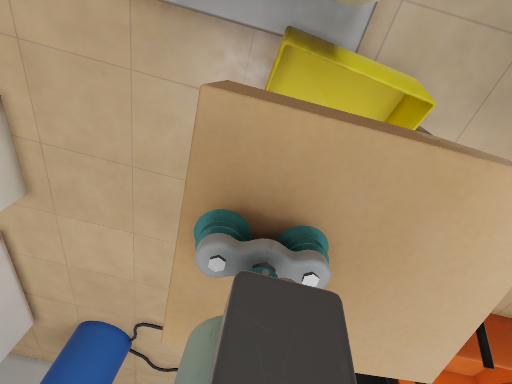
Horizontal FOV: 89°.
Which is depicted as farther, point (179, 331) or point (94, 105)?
point (94, 105)

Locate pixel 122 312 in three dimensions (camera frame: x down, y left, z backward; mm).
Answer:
(709, 786, -1544)

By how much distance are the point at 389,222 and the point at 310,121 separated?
0.250 ft

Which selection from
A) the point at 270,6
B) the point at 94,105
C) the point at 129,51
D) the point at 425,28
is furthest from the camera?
the point at 94,105

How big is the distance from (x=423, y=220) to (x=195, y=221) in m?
0.13

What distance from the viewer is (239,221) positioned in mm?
147

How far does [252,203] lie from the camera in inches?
5.68

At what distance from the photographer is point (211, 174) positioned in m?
0.14

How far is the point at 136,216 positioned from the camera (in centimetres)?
113.6

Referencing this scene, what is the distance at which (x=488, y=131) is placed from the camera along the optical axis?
0.81 m

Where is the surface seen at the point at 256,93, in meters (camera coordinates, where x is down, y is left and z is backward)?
(-0.059, 0.000, -0.158)

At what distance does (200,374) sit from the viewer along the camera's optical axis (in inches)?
2.98

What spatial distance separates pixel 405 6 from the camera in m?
0.67

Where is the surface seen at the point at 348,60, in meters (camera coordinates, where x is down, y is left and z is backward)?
(-0.302, -0.213, -0.602)

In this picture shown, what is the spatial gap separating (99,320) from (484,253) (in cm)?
197.5

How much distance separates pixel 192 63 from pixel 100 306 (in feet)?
4.84

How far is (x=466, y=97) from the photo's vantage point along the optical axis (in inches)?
30.27

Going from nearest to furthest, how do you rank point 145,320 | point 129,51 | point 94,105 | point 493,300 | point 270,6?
point 493,300, point 270,6, point 129,51, point 94,105, point 145,320

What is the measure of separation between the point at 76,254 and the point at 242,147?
151.1 cm

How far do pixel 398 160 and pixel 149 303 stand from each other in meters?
1.62

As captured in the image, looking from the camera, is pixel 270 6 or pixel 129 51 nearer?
pixel 270 6

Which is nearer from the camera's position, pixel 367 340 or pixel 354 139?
pixel 354 139

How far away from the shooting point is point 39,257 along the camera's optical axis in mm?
1347
